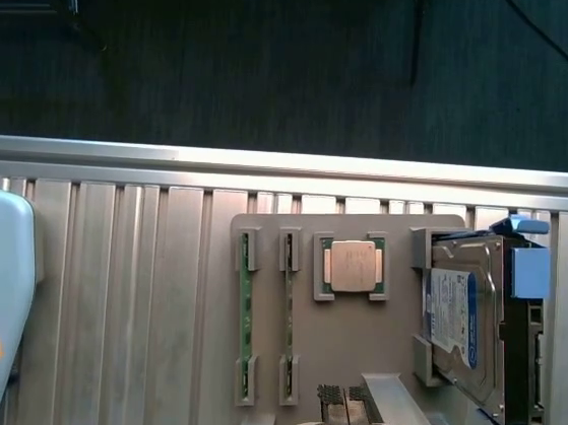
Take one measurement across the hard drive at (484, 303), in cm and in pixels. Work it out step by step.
Physical size ≈ 10.1 cm
Opposite edges: (481, 408), (486, 235)
Apparent size = √((486 − 481)² + (408 − 235)²) = 173 px
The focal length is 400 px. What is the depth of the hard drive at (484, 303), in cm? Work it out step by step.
Distance from the camera = focal length × physical size / apparent size = 400 × 10.1 / 173 = 23.4 cm
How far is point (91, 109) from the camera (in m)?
1.185
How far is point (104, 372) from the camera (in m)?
0.350
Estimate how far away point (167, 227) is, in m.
0.357
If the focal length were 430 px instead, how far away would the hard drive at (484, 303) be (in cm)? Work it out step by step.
Distance from the camera = focal length × physical size / apparent size = 430 × 10.1 / 173 = 25.1 cm
